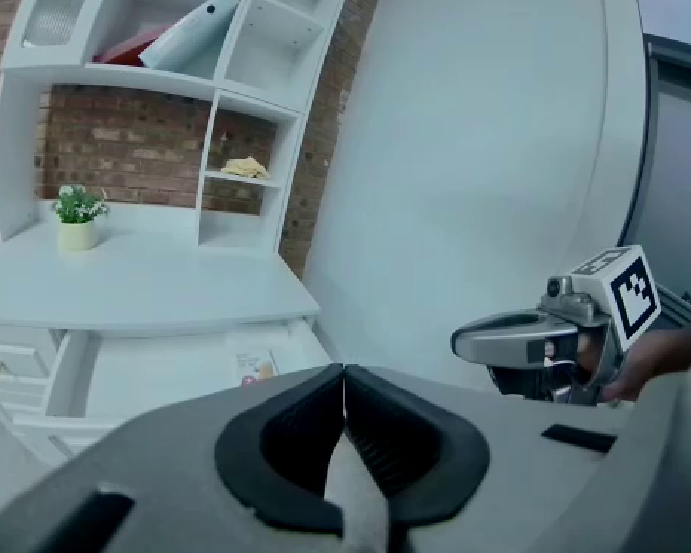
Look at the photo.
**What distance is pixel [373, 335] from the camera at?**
From the viewpoint of this photo, pixel [373, 335] is 88.6 centimeters away.

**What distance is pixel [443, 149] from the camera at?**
From the viewpoint of this photo, pixel [443, 149] is 60.4 centimeters away.

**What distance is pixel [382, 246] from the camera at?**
From the viewpoint of this photo, pixel [382, 246] is 83.2 centimeters away.

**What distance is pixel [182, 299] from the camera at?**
From the viewpoint of this photo, pixel [182, 299] is 44.4 centimeters away.

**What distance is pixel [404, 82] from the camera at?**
From the viewpoint of this photo, pixel [404, 82] is 67.7 centimeters away.

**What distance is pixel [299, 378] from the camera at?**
From the viewpoint of this photo, pixel [299, 378] is 8.7 centimeters away.

